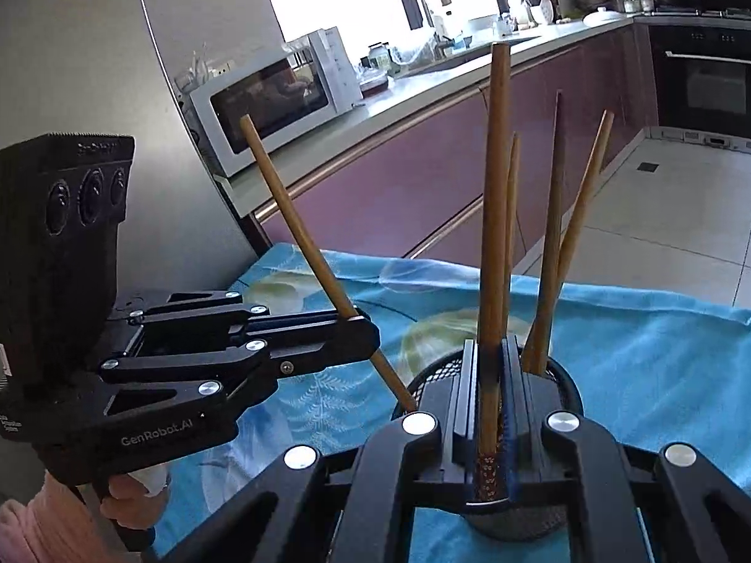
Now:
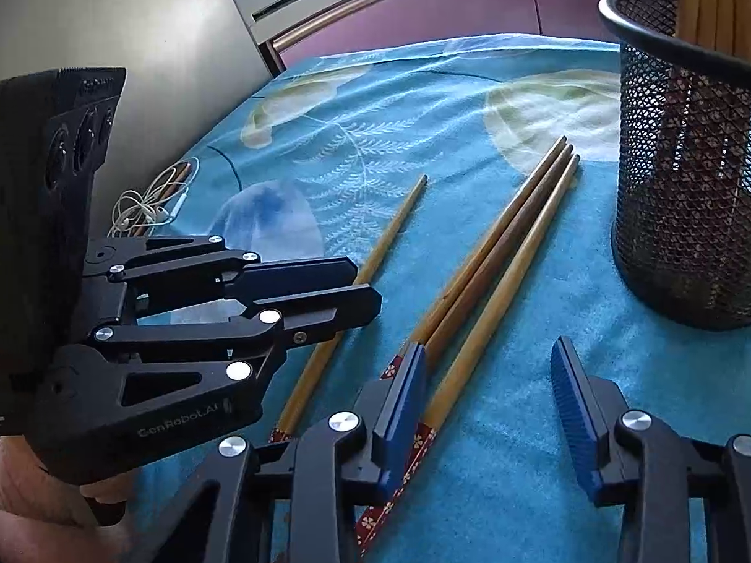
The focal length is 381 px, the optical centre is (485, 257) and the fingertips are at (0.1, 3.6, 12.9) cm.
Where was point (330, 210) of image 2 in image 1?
[301, 432]
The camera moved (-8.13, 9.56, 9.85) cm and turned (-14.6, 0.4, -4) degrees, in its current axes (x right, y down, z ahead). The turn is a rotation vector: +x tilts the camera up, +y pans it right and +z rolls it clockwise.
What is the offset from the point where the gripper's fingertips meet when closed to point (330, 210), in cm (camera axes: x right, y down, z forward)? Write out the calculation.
In image 1: (301, 432)
Lens distortion: too large to triangulate
Estimated depth ≈ 20.9 cm
Right of the camera ≈ -9.1 cm
Down from the camera ≈ -2.8 cm
Offset = (right, down, depth) - fingertips = (-9.1, -2.8, 20.9) - (0.1, 3.6, 12.9) = (-9.2, -6.4, 8.0) cm
Would closing now pinch that exact spot? no
